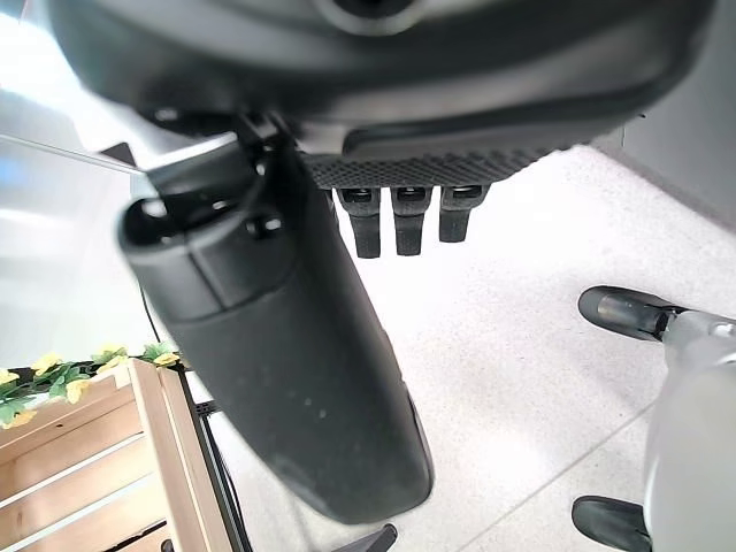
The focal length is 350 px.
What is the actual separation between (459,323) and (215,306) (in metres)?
0.648

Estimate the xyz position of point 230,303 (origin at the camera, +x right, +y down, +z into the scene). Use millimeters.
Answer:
(-24, 3, 60)

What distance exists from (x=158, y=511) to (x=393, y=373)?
67.5cm

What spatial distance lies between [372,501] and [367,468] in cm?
1.4

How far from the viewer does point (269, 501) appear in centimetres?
90.0

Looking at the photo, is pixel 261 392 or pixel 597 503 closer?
pixel 261 392

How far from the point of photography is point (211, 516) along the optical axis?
48.9 cm

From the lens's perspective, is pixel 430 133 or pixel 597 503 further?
pixel 597 503

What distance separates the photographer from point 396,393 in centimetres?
9.4

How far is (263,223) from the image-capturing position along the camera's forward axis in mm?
58

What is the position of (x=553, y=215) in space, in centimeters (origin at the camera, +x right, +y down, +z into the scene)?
(32.0, -12.1, 59.5)

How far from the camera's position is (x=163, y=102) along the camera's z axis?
1.90 inches

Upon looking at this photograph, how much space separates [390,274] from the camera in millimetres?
752

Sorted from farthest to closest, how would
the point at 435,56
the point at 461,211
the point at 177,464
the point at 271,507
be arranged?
1. the point at 271,507
2. the point at 177,464
3. the point at 461,211
4. the point at 435,56

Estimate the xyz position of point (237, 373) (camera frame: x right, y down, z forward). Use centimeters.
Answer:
(-2.6, 1.7, 6.9)

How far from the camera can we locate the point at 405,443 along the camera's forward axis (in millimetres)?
99

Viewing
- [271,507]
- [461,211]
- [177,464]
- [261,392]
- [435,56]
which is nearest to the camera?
[435,56]

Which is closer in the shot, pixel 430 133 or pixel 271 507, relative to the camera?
pixel 430 133

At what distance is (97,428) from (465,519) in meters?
0.654

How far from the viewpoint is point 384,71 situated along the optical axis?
0.046m

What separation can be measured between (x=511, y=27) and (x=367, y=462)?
0.095 m

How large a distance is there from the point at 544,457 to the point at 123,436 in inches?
28.28

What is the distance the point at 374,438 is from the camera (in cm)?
9.0
